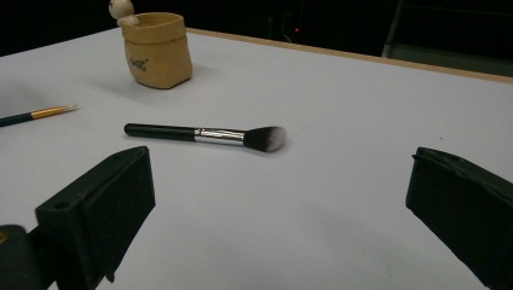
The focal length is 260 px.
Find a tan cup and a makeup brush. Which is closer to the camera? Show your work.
Tan cup: pixel (157, 53), depth ~ 30.8 cm
Makeup brush: pixel (263, 139), depth ~ 21.9 cm
Comparison: 21.9 < 30.8
Closer to the camera: makeup brush
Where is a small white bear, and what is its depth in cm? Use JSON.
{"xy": [125, 21], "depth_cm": 30.4}
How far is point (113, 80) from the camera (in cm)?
36.3
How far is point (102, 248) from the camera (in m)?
0.061
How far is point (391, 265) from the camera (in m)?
0.145
